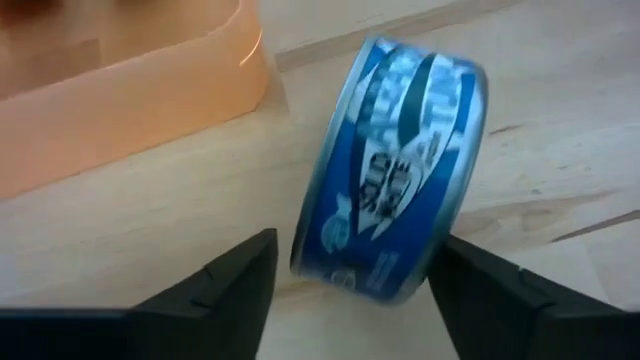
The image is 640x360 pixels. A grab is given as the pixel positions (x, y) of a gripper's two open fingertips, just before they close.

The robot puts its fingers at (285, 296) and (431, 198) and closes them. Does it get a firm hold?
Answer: No

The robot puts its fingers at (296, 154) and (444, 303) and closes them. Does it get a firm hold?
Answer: Yes

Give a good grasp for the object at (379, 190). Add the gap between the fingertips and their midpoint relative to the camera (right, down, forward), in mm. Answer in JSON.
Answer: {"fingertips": [[294, 156], [476, 215]], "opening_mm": 61, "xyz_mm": [19, 0, 104]}

